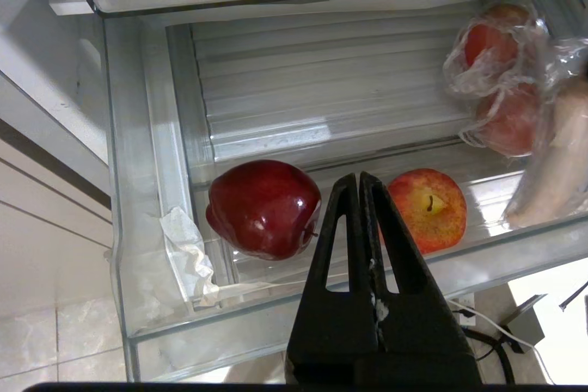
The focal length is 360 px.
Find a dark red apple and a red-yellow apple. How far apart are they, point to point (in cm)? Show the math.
Dark red apple: pixel (262, 208), depth ≈ 25.6 cm
Red-yellow apple: pixel (429, 210), depth ≈ 27.5 cm
Gap across the image ≈ 12.6 cm
Depth gap = 27.5 - 25.6 = 1.9 cm
Straight-line distance = √(gap across the image² + depth gap²) = √(12.6² + 1.9²) = 12.7 cm
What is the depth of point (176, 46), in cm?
31.7
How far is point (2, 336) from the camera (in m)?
0.956
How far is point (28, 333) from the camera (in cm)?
97.4
